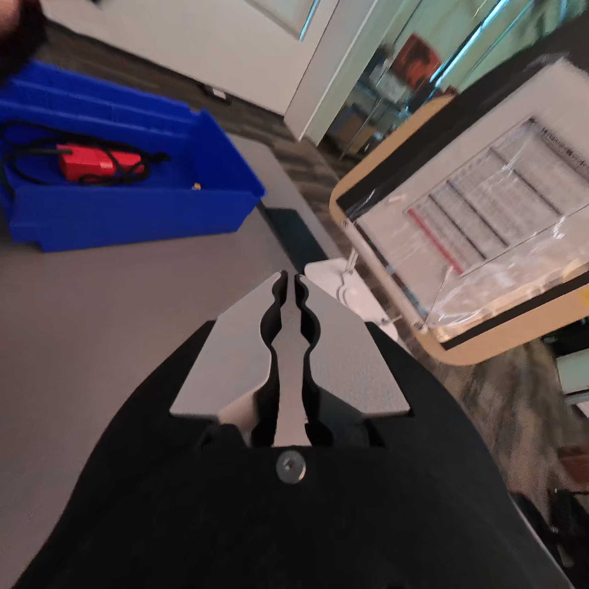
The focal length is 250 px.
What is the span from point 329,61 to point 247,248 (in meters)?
3.263

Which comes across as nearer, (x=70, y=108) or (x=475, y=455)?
(x=475, y=455)

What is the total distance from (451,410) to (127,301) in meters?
0.336

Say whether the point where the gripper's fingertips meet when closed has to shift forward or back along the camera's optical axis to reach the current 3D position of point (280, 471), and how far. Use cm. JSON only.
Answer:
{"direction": "back", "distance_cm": 10.2}

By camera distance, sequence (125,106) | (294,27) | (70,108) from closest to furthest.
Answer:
(70,108), (125,106), (294,27)

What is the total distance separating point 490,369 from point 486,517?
117.95 inches

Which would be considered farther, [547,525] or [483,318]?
[547,525]

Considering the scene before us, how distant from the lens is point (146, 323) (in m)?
0.295

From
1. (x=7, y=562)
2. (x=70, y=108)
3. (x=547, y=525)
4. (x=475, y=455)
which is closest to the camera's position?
(x=475, y=455)

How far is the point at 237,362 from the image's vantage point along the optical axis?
7.8 centimetres

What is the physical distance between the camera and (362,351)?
8.2cm

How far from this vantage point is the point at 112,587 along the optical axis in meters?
0.037

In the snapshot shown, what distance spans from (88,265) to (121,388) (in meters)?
0.155

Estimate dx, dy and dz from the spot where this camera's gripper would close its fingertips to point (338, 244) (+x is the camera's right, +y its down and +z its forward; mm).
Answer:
(389, -428, 2009)

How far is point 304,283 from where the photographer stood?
0.119 meters

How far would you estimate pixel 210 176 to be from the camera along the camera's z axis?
1.532ft

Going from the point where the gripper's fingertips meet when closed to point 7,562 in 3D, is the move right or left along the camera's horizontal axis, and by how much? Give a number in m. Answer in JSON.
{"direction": "left", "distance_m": 0.192}

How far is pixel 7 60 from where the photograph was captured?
0.107m

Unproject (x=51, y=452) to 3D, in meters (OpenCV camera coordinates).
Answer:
(-0.199, 0.129, 0.202)

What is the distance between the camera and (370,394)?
6.9 centimetres

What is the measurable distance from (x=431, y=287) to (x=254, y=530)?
1.210 feet

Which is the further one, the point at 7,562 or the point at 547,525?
the point at 547,525

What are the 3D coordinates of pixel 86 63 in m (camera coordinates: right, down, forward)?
(-1.423, -1.574, 1.687)

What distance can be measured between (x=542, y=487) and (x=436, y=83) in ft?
18.024

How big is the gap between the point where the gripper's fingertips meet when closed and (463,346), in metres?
0.300

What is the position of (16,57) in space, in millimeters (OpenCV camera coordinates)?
(-123, -105, 109)

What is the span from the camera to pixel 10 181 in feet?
0.980
